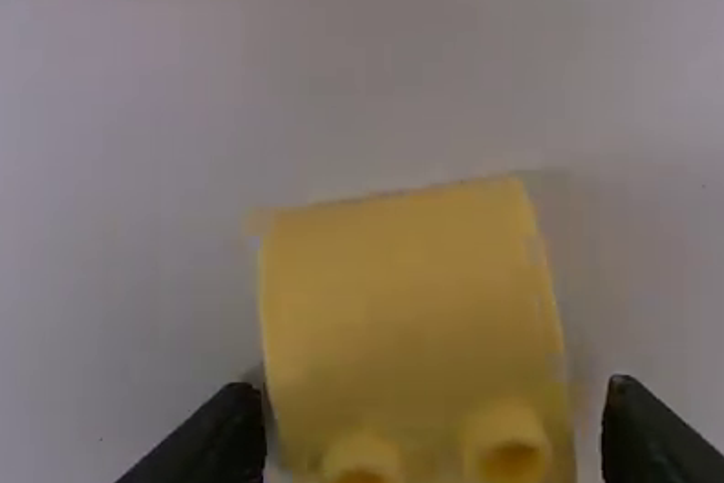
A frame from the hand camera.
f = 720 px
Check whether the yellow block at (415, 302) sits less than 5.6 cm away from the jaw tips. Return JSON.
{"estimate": true}
